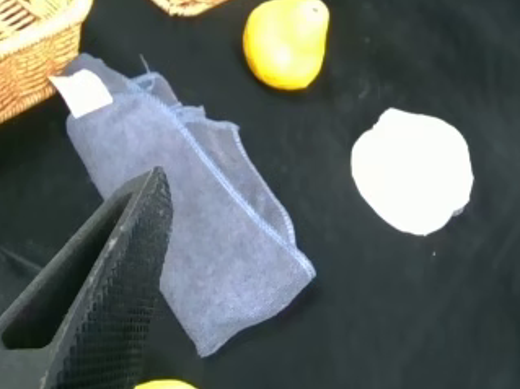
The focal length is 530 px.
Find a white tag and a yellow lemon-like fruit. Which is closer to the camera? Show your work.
White tag: at (80, 88), depth ≈ 33.1 cm
Yellow lemon-like fruit: at (287, 25), depth ≈ 41.0 cm
Depths: 33.1 < 41.0
Closer to the camera: white tag
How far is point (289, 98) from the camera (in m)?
0.442
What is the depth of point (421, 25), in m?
0.577
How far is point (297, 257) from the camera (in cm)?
33.7
